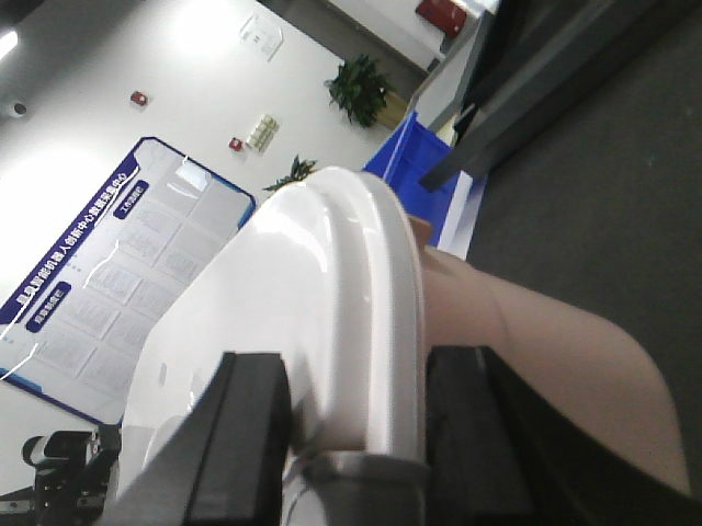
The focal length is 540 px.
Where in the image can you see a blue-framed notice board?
(110, 285)

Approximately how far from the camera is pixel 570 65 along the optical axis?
76.0 centimetres

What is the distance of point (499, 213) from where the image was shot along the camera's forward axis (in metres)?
0.83

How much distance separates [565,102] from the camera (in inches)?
31.29

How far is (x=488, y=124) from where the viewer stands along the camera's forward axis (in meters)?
0.89

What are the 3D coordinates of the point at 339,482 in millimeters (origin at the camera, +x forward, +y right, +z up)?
(98, -2, -43)

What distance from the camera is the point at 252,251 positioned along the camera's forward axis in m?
0.19

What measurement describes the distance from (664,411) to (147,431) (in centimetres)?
22.9

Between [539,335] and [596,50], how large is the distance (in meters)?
0.66

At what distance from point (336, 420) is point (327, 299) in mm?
26

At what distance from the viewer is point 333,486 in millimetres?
98

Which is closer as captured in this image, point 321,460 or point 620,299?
point 321,460

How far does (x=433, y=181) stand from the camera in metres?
1.05

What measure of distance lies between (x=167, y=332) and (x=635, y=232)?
0.45 metres

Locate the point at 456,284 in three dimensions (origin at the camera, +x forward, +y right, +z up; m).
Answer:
(0.188, 0.037, -0.014)

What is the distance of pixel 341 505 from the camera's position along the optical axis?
0.10 metres

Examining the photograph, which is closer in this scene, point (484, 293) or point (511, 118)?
point (484, 293)

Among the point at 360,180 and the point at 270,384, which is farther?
the point at 360,180
